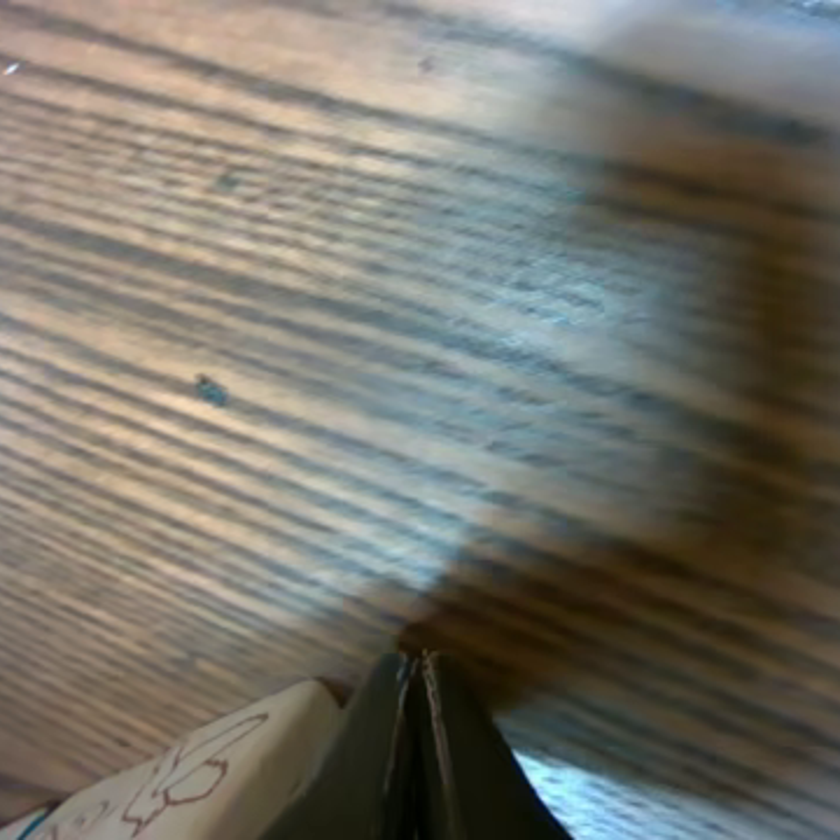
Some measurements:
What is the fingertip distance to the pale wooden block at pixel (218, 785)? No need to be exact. 1 inch.
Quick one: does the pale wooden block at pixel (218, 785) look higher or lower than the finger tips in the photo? In the photo, the pale wooden block at pixel (218, 785) appears lower than the finger tips.
